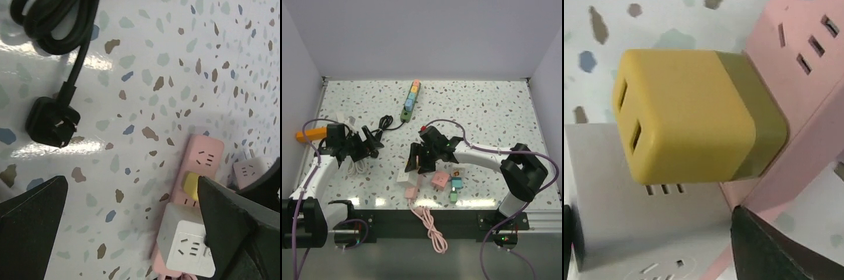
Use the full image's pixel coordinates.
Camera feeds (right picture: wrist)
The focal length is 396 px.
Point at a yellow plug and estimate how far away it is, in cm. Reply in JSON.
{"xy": [690, 116], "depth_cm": 11.1}
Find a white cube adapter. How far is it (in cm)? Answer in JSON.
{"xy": [639, 242], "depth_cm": 13.4}
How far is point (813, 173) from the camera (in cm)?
13.6
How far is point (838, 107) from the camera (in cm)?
11.1
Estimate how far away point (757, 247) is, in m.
0.113
